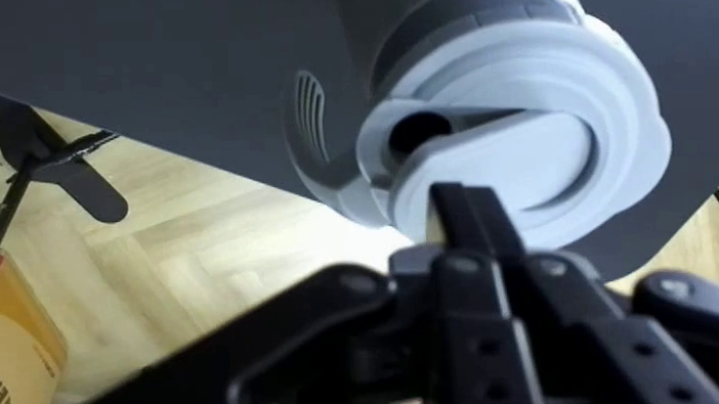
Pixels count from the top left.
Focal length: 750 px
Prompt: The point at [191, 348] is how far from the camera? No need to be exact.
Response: 104 mm

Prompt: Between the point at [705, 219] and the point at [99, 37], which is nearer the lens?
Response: The point at [99, 37]

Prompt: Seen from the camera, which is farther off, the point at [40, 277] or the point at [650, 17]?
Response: The point at [40, 277]

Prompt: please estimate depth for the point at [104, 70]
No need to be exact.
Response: 456 mm

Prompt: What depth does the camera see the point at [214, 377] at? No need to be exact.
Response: 98 mm

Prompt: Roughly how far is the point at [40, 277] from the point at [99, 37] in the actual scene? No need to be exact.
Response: 1237 mm

